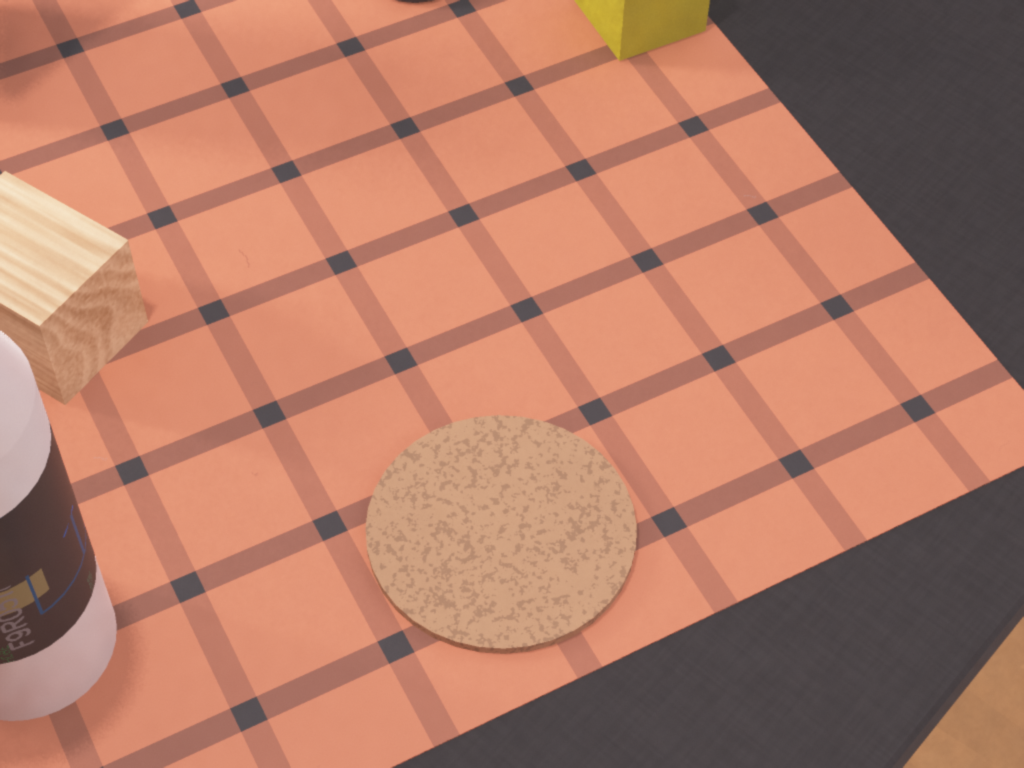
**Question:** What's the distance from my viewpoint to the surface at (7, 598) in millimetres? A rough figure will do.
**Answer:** 530 millimetres

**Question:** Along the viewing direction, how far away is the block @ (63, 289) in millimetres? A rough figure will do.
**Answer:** 634 millimetres

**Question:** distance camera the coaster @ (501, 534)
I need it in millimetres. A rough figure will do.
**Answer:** 629 millimetres

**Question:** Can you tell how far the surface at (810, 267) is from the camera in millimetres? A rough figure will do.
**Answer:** 706 millimetres

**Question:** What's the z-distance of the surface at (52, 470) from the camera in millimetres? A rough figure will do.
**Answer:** 518 millimetres

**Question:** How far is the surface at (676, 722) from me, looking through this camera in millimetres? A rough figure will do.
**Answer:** 594 millimetres

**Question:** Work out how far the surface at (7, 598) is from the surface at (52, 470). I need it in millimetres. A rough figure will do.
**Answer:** 43 millimetres

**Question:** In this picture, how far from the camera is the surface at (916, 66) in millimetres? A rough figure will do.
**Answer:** 773 millimetres

